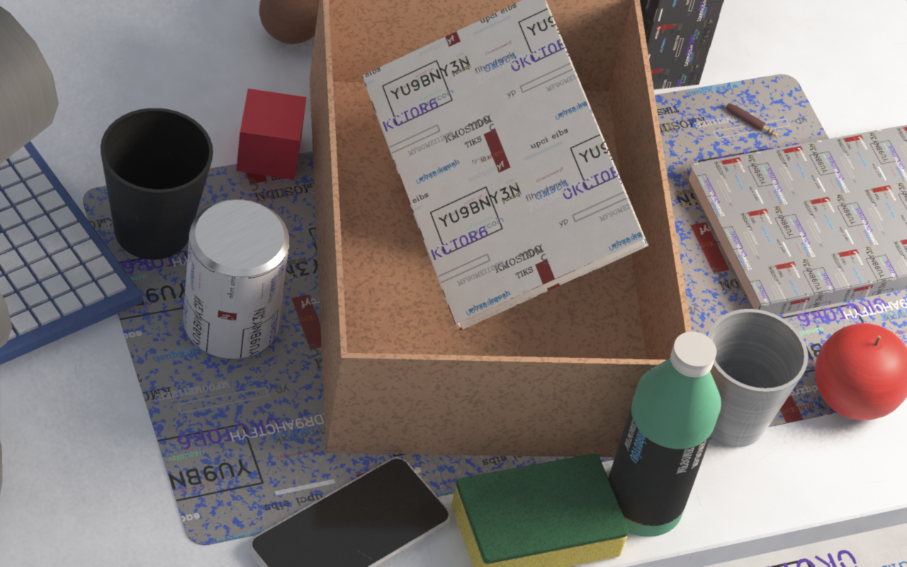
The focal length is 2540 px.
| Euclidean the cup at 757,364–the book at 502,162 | 0.8 feet |
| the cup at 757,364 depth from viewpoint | 6.4 feet |
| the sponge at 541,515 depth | 6.1 feet |
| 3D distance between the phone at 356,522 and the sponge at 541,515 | 0.4 feet |
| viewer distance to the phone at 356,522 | 6.1 feet |
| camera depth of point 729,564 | 8.9 feet |
